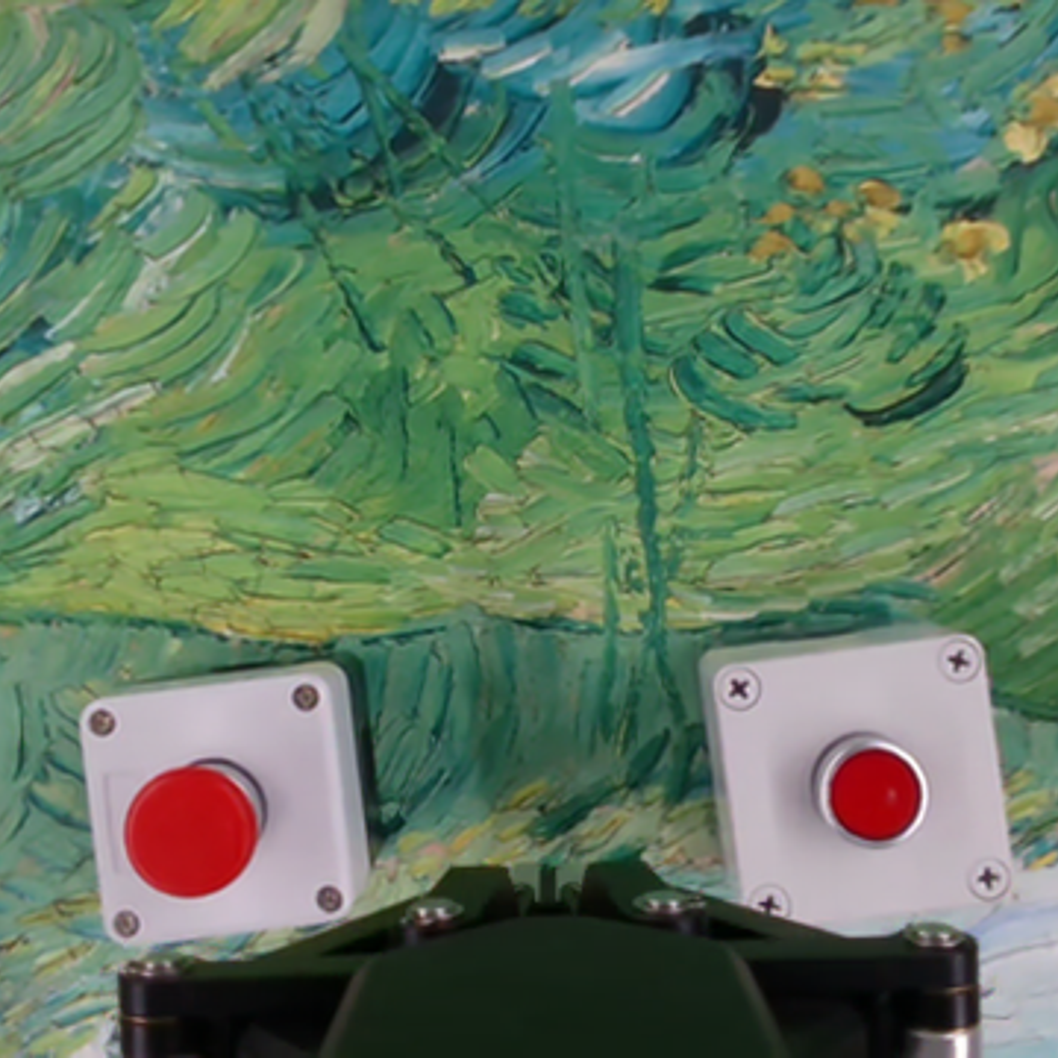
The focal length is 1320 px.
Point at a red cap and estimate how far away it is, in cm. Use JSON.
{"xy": [189, 833], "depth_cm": 35.0}
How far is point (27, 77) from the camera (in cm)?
44.2
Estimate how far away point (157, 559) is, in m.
0.445
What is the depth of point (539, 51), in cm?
44.0
